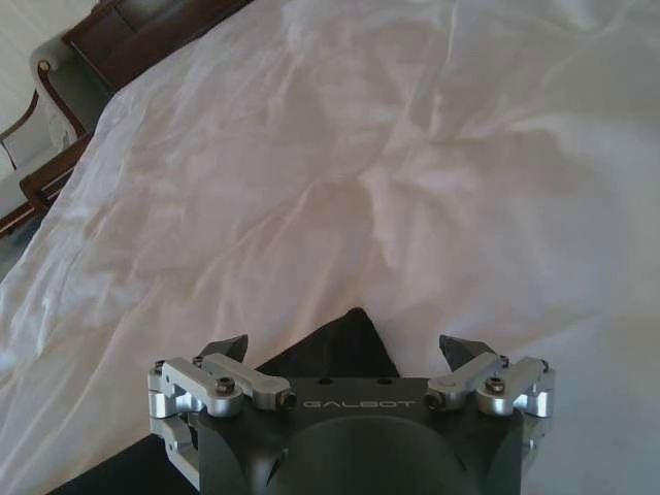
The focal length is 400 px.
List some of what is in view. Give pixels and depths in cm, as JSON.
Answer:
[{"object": "shirt", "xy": [340, 347], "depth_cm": 26.0}]

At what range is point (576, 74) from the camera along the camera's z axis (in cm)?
30.6

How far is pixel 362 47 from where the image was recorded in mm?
556

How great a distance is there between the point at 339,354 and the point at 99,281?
1.205 ft

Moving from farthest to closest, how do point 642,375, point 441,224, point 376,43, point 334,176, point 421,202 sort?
point 376,43
point 334,176
point 421,202
point 441,224
point 642,375

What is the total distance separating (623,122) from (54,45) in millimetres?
3135

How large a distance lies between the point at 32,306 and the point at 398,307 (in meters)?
0.540

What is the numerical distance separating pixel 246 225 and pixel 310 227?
9.0cm

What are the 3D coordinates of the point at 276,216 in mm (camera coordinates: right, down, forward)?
(-49, -35, 411)

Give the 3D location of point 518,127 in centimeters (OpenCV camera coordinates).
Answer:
(14.5, -9.3, 30.2)

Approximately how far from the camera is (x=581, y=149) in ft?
0.842

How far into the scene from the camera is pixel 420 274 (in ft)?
0.894

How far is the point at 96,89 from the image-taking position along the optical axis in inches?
115.44

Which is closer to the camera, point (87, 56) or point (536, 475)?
point (536, 475)

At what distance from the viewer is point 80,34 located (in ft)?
8.315

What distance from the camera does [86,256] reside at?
0.549 m

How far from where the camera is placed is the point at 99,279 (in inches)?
19.30

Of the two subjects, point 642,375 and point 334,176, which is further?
point 334,176
